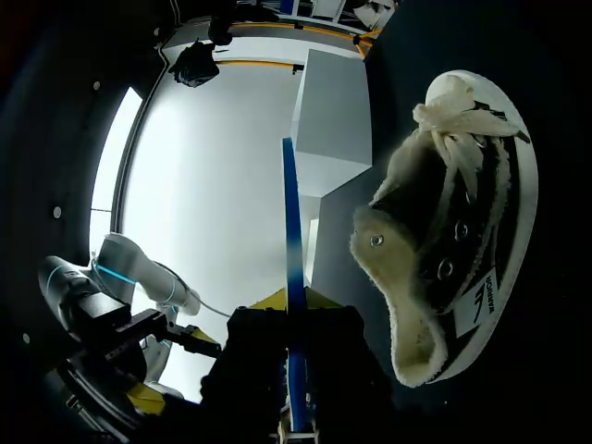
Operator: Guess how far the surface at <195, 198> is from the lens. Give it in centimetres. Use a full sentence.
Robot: From the lens, the surface at <195, 198> is about 148.4 centimetres away.
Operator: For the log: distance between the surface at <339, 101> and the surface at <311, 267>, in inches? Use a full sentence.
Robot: Measured point to point, the surface at <339, 101> and the surface at <311, 267> are 46.9 inches apart.
